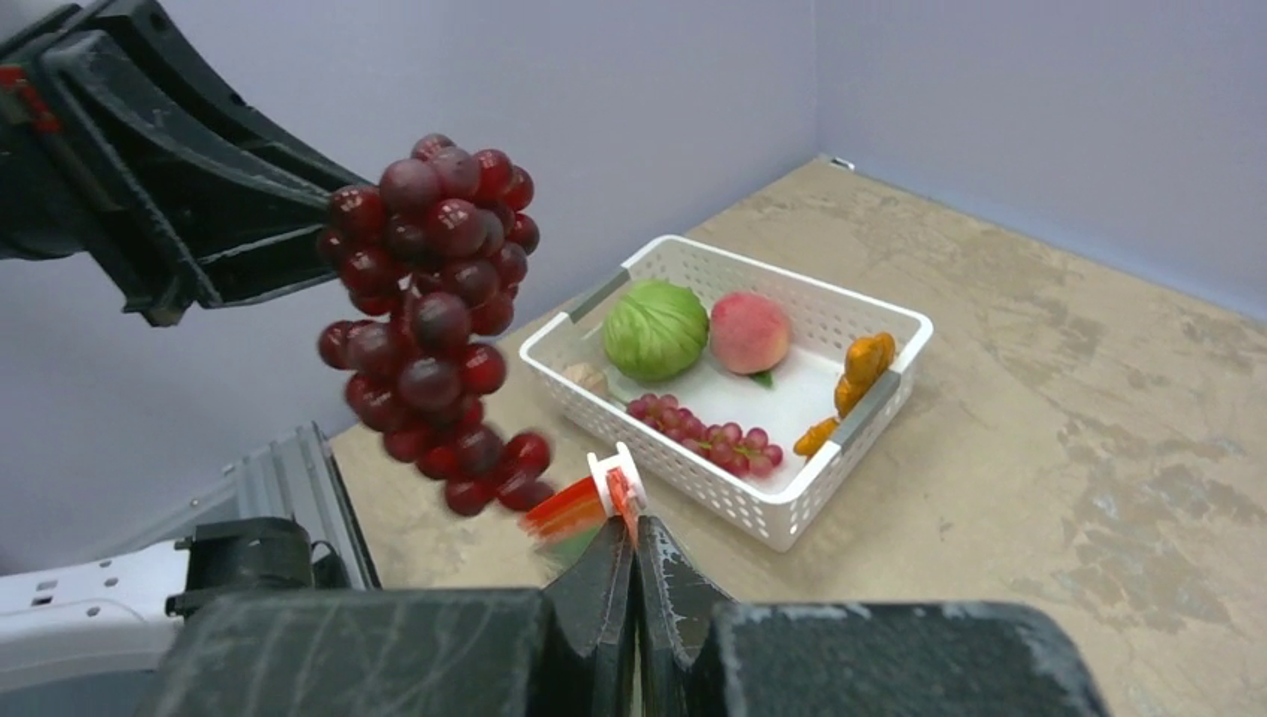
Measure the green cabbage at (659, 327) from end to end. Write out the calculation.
True size ≈ 9.8 cm
Endpoints: (618, 369), (693, 294)
Apparent size = √((693 - 618)² + (369 - 294)²) = 106 px
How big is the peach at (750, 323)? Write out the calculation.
True size ≈ 7.3 cm
Endpoints: (750, 293), (750, 374)
Apparent size = 374 - 293 = 81 px
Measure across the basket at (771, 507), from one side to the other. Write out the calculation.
True size ≈ 21.8 cm
Endpoints: (651, 471), (779, 269)
Apparent size = √((779 - 651)² + (471 - 269)²) = 239 px
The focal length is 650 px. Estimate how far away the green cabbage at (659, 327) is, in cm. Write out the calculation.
Depth = focal length × true size / apparent size = 650 × 9.8 / 106 = 60.1 cm
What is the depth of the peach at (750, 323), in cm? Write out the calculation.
Depth = focal length × true size / apparent size = 650 × 7.3 / 81 = 58.6 cm
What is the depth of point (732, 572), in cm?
48.0
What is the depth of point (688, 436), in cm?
53.8
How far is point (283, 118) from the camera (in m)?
0.556
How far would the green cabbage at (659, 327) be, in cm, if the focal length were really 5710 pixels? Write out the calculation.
Depth = focal length × true size / apparent size = 5710 × 9.8 / 106 = 527.9 cm
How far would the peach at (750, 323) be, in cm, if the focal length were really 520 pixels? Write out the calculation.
Depth = focal length × true size / apparent size = 520 × 7.3 / 81 = 46.9 cm
